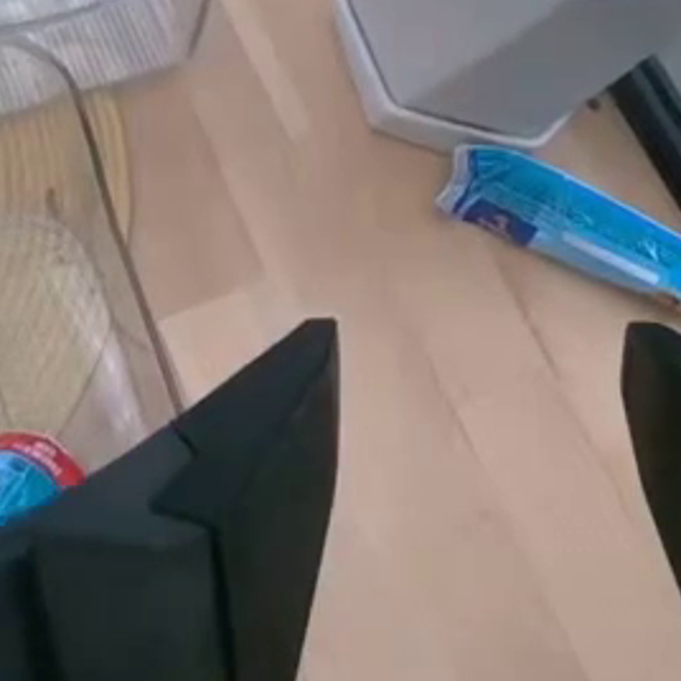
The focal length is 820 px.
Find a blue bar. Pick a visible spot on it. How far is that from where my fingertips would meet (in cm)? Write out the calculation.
Where the fingertips would meet: pixel (470, 366), depth ≈ 10.9 cm
Blue bar: pixel (583, 232), depth ≈ 34.9 cm
Ahead = object depth − fingertip depth = 34.9 − 10.9 = 24.0 cm
Right of the fingertips ≈ 7.1 cm
Down from the fingertips ≈ -1.6 cm
Distance = √(ahead² + right² + down²) = √(24.0² + 7.1² + (-1.6)²) = 25.1 cm
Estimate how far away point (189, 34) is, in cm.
33.5
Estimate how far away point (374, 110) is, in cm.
36.3
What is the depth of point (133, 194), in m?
0.34
